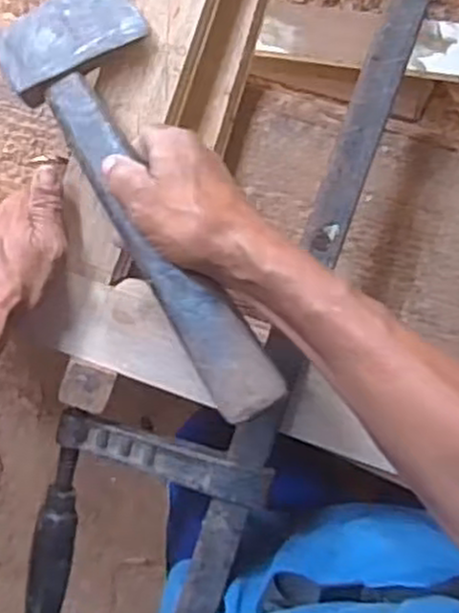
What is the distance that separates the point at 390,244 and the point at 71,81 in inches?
11.88

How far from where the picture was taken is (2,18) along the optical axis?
605mm

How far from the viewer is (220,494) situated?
587 millimetres

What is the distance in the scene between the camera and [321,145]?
24.81 inches

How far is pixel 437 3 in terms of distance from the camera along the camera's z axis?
42.37 inches

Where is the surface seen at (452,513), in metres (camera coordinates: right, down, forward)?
(0.115, 0.105, 0.434)

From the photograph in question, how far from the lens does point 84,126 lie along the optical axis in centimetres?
50.4

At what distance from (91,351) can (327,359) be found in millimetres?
207

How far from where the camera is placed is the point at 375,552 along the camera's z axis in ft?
1.942

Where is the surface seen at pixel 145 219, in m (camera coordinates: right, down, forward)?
(-0.051, -0.053, 0.444)

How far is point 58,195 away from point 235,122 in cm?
16.5

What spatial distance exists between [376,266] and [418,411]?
249 millimetres

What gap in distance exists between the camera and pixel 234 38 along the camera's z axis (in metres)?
0.576

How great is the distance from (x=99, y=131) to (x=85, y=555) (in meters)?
1.049

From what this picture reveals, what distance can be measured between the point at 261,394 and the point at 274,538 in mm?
228

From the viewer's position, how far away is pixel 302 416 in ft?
1.950

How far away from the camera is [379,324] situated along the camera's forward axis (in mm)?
427

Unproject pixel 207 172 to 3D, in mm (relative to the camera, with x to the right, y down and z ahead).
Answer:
(-14, -84, 457)
